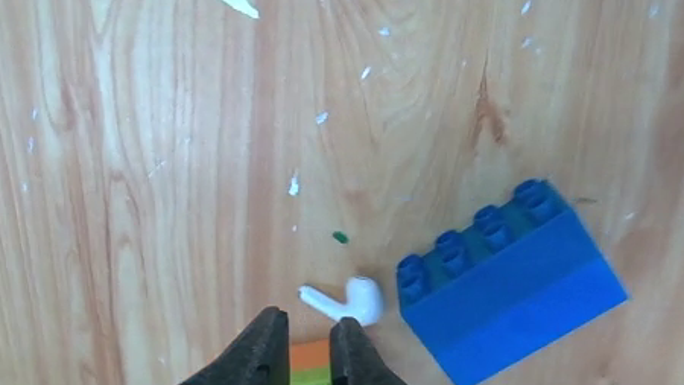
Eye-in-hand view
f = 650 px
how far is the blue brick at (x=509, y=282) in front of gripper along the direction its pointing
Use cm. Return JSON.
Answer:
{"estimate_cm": 4}
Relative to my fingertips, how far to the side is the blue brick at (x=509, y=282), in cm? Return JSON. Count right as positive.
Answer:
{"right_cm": 6}
